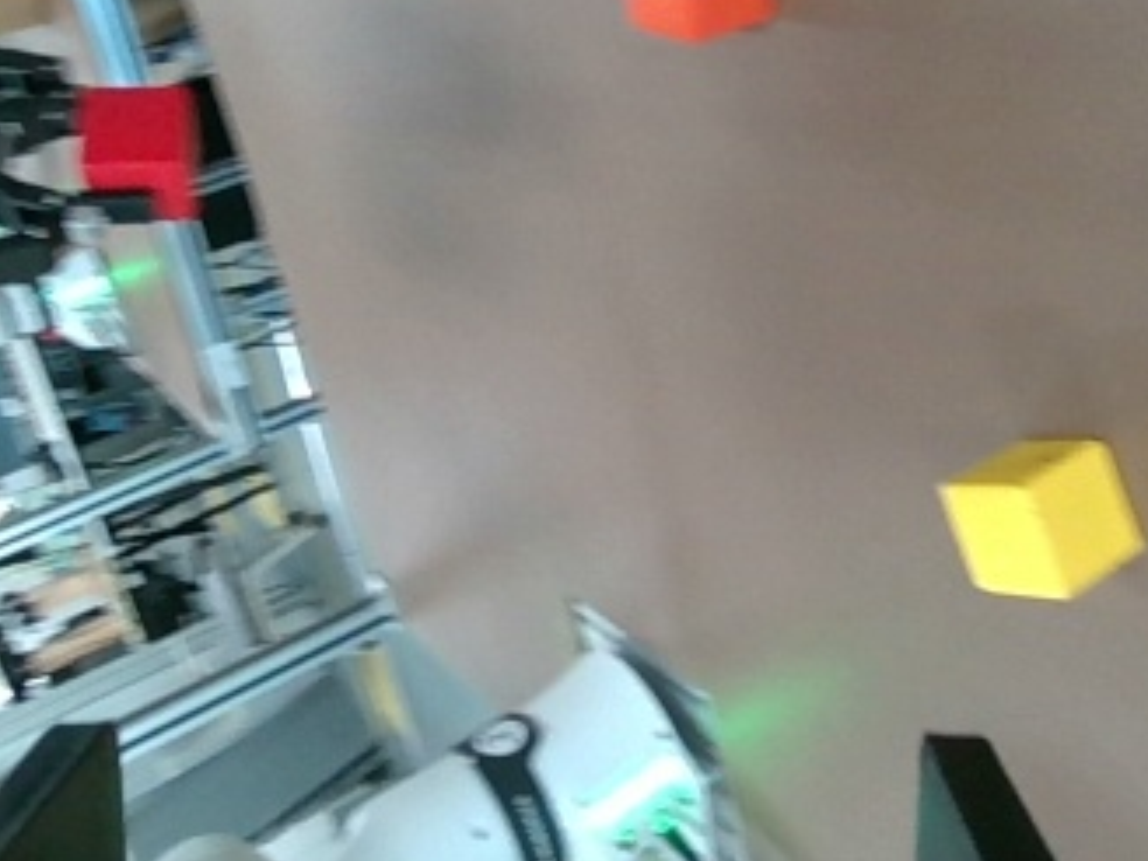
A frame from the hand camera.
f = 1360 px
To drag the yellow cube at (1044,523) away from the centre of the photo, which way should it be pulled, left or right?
right
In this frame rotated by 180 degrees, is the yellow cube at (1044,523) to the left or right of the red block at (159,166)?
left
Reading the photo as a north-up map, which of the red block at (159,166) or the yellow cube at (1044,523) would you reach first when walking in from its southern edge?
the yellow cube
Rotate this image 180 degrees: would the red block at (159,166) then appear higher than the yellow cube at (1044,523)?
no
